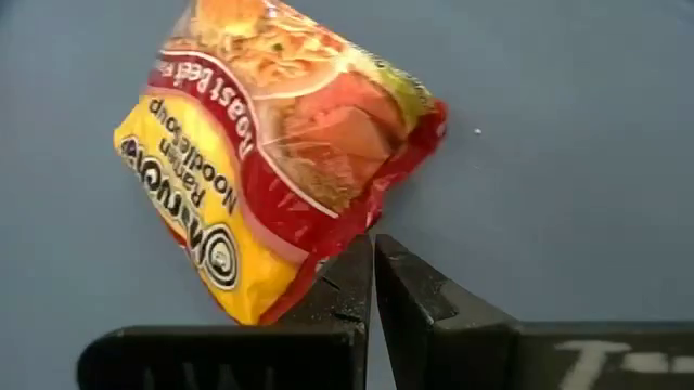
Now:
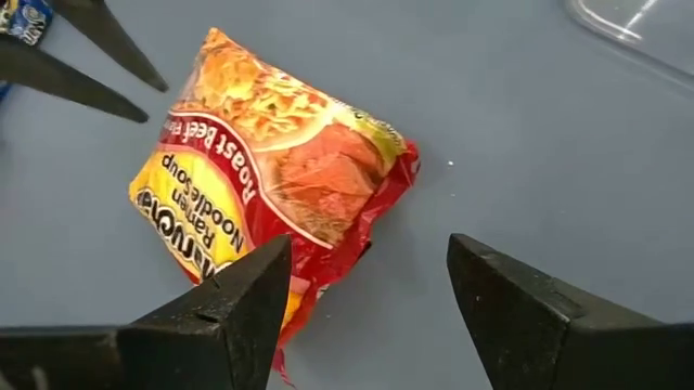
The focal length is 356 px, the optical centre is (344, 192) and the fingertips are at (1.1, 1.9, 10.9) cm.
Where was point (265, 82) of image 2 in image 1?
[271, 19]
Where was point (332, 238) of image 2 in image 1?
[338, 206]
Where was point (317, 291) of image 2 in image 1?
[316, 264]
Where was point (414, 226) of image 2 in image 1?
[431, 199]
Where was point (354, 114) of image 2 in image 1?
[374, 62]
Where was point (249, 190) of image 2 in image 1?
[246, 144]
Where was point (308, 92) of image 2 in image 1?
[322, 33]
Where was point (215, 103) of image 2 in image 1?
[212, 40]
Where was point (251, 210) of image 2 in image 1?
[247, 167]
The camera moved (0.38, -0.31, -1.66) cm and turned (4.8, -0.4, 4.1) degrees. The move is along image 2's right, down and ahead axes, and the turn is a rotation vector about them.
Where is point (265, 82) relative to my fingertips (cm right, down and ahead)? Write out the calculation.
Same point in image 1: (271, 19)
Lens distortion: small
Without the rotation = (271, 19) rotated by (-4.8, 0.4, -4.1) degrees = (265, 60)
Shift in y = 60 − 82 = -22 px
Pixels from centre = 60 − 192 = -132 px
Depth = (focal length × move down − pixels from centre × move ahead) ÷ shift = (356 × (-0.31) − (-132) × (-1.66)) ÷ (-22) = (-110.36 − 219.12) ÷ (-22) = -329.48 ÷ (-22) = 15.0 cm
Right of the camera = (x − centre x) × depth ÷ focal length = (265 − 344) × 15.0 ÷ 356 = -3.3 cm
Down from the camera = (y − centre y) × depth ÷ focal length = (82 − 192) × 15.0 ÷ 356 = -4.6 cm
Offset = (right, down, depth) − fingertips = (-3.3, -4.6, 15.0) − (1.1, 1.9, 10.9) = (-4.4, -6.5, 4.1) cm
Between the fingers? no
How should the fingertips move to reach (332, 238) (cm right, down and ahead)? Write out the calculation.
Same point in image 1: (338, 206)
Lens distortion: small
Without the rotation = (338, 206) rotated by (-4.8, 0.4, -4.1) degrees = (343, 236)
Shift in x = 343 − 332 = 11 px
Pixels from centre = 343 − 344 = -1 px
Depth = (focal length × move right − pixels from centre × move ahead) ÷ shift = (356 × 0.38 − (-1) × (-1.66)) ÷ 11 = (135.28 − 1.66) ÷ 11 = 133.62 ÷ 11 = 12.1 cm
Right of the camera = (x − centre x) × depth ÷ focal length = (332 − 344) × 12.1 ÷ 356 = -0.4 cm
Down from the camera = (y − centre y) × depth ÷ focal length = (238 − 192) × 12.1 ÷ 356 = 1.6 cm
Offset = (right, down, depth) − fingertips = (-0.4, 1.6, 12.1) − (1.1, 1.9, 10.9) = (-1.5, -0.3, 1.2) cm
Between the fingers? maybe
